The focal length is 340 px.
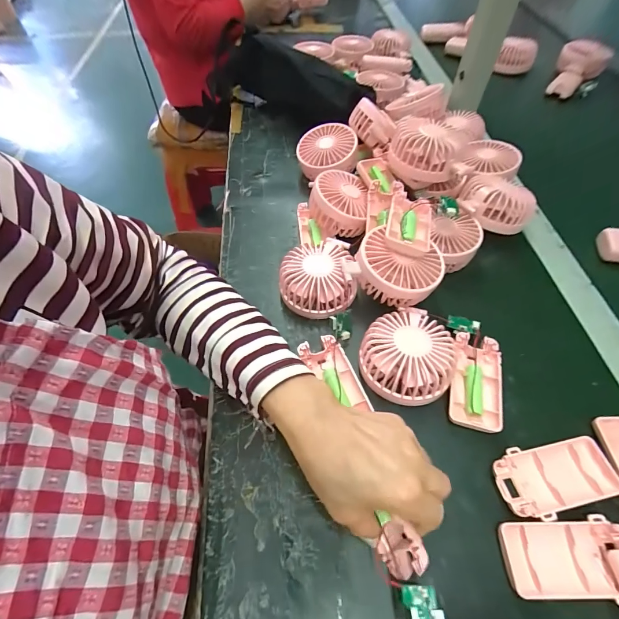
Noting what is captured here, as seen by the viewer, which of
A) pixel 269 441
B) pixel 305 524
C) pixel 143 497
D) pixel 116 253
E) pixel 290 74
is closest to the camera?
pixel 143 497

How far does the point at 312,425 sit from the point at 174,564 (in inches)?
4.72

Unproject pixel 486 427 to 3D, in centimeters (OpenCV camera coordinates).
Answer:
(15.6, 10.4, 30.2)

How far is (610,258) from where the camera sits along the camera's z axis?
0.432 metres

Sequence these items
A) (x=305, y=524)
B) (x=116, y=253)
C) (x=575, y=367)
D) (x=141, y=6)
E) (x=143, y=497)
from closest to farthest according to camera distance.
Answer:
(x=143, y=497)
(x=116, y=253)
(x=305, y=524)
(x=575, y=367)
(x=141, y=6)

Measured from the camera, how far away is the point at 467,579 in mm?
257

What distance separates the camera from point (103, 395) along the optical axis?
0.186 metres

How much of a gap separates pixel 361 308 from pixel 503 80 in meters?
0.674

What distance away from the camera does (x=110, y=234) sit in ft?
0.801

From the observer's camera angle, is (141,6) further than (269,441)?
Yes

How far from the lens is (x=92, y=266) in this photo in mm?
229

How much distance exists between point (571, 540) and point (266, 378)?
0.263m

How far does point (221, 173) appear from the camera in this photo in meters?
1.301

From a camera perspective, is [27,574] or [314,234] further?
[314,234]

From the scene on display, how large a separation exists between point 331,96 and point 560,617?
65.7cm

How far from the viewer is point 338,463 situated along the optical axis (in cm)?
21.3

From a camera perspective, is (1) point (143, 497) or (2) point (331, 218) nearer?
(1) point (143, 497)

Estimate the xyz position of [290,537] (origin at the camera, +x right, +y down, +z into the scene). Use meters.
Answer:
(-0.015, 0.181, 0.271)

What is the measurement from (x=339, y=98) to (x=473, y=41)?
23.2 cm

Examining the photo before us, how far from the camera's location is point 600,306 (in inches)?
15.47

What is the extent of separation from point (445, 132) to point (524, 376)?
0.958 feet

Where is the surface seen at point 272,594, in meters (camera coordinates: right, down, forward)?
(-0.028, 0.211, 0.252)

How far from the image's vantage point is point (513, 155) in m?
0.466
